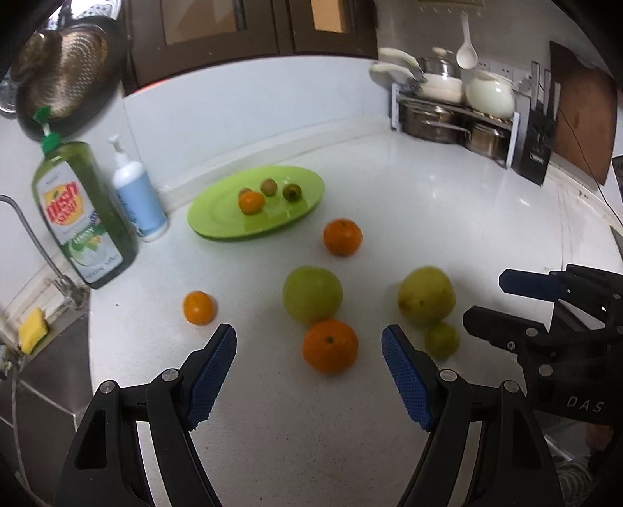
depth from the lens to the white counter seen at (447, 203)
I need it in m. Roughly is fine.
0.33 meters.

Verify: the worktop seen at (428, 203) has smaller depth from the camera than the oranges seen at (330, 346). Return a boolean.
False

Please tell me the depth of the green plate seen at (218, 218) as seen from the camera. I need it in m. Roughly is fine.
0.34 meters.

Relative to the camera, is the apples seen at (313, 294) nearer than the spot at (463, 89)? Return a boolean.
True

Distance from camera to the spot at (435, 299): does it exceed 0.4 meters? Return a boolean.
False

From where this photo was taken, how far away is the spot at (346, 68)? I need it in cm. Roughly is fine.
47 centimeters.

